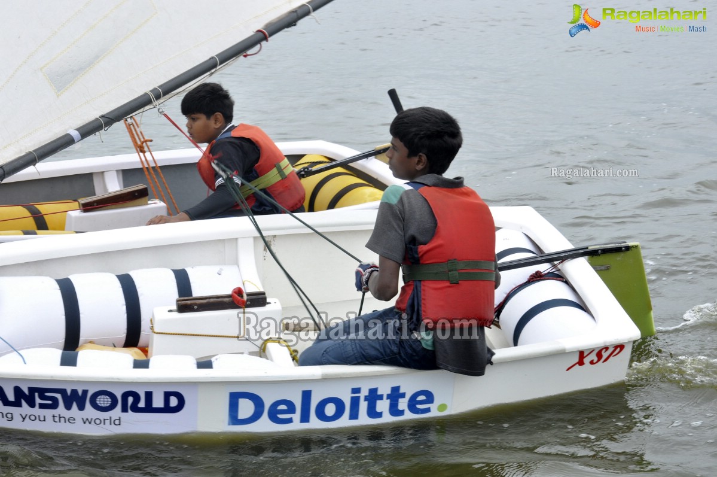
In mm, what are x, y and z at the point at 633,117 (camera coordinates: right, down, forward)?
(2999, -1317, 17812)

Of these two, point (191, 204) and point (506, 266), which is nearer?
point (506, 266)

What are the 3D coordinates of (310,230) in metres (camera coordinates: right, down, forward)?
(-0.21, -0.04, 7.34)

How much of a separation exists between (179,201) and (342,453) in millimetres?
4074

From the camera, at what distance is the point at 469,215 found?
510 cm

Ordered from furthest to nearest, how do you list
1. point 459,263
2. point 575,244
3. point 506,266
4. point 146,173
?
1. point 575,244
2. point 146,173
3. point 506,266
4. point 459,263

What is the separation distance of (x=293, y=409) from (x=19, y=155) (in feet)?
6.07

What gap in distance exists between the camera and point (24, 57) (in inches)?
266

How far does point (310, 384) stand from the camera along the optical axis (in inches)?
222

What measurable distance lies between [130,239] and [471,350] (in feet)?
6.82

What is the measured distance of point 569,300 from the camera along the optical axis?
648 cm

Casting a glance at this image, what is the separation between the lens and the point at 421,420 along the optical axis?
6.03m

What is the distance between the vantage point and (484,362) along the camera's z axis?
5.51 metres

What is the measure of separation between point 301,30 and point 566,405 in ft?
68.9

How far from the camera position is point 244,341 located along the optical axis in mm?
6281

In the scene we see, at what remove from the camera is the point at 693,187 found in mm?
13352

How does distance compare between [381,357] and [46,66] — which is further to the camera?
[46,66]

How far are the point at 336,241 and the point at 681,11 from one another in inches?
824

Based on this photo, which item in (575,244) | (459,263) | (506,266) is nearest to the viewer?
(459,263)

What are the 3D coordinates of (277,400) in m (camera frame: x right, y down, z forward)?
(-0.28, 0.56, 5.70)

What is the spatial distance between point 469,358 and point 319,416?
667 millimetres

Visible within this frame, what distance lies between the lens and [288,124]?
60.8 ft
